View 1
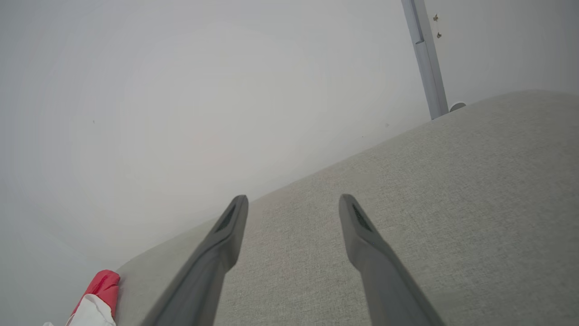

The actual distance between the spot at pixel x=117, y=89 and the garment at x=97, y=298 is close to 43.6 cm.
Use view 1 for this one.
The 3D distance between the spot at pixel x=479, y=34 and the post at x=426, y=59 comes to 12.5 cm.
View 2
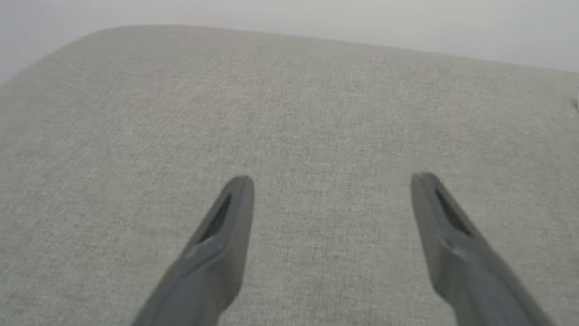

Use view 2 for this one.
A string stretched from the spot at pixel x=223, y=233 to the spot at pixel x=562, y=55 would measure 61.6 cm.
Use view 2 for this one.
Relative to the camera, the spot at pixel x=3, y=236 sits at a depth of 22.8 cm.
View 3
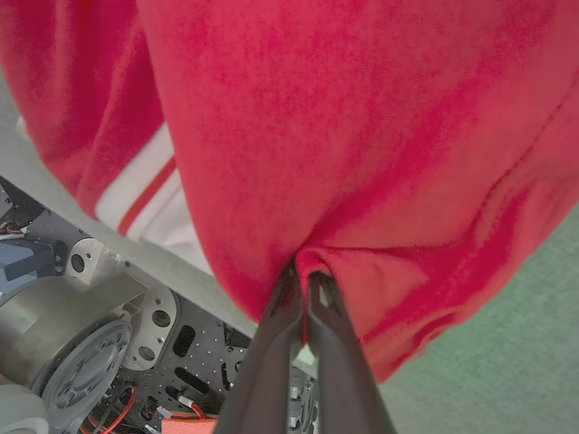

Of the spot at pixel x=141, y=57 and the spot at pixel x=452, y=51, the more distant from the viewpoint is the spot at pixel x=141, y=57.
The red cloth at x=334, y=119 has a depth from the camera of 8.3 cm.
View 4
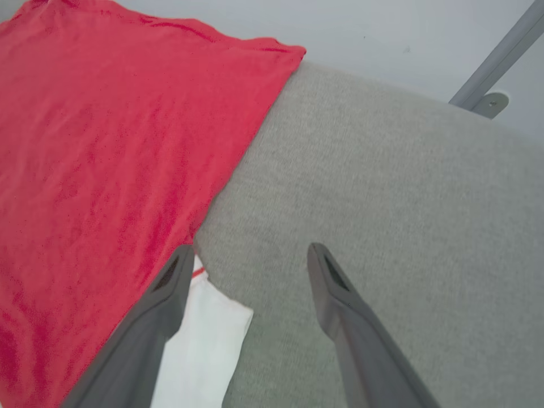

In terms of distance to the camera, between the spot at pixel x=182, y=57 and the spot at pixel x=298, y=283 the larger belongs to the spot at pixel x=182, y=57.
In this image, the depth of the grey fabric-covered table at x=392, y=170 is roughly 27.6 cm.
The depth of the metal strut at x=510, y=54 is 38.4 cm.
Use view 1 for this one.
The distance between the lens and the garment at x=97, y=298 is 41.2 cm.
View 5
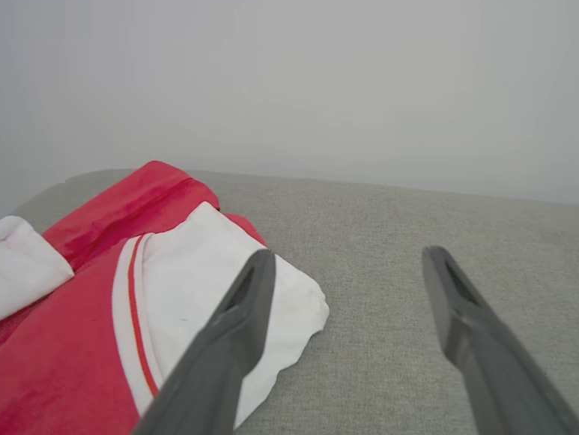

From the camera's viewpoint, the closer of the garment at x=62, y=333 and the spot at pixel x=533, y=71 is the garment at x=62, y=333.
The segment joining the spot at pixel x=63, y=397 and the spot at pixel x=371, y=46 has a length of 46.9 cm.
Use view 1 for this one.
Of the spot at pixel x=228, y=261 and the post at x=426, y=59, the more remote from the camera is the post at x=426, y=59.
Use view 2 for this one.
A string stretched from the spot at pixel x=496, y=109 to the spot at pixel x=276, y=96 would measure 17.9 cm.
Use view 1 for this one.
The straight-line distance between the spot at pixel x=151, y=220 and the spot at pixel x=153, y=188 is 12.5 cm.
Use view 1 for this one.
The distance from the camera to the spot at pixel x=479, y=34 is 46.0 cm.
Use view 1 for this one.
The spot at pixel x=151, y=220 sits 67.4 cm from the camera.
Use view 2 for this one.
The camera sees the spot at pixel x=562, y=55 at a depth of 51.8 cm.
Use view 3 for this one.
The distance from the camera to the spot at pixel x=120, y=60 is 9.6 cm.
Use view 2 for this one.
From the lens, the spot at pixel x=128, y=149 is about 27.7 cm away.
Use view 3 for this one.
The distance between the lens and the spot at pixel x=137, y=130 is 10.3 cm.
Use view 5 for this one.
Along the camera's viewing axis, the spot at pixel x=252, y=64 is 51.3 cm out.
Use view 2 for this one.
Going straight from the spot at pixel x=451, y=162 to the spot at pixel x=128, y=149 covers 21.5 cm.
